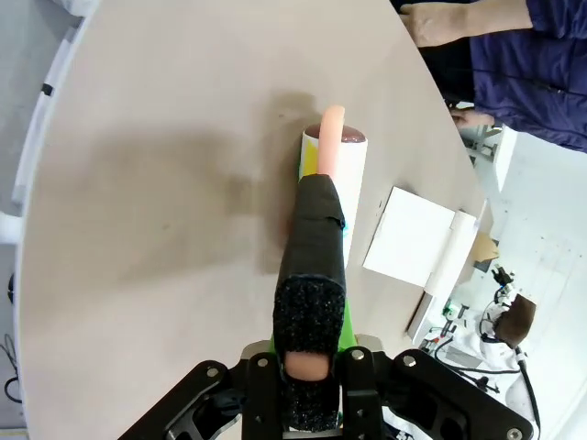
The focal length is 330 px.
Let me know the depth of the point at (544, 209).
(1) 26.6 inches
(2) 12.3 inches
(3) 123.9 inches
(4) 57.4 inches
3
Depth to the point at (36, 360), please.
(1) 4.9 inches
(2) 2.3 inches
1
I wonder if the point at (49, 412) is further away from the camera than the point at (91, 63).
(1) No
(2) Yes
2
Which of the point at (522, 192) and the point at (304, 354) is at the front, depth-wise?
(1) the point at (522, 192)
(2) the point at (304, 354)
2
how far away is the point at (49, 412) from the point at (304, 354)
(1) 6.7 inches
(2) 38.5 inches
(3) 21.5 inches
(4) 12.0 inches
1
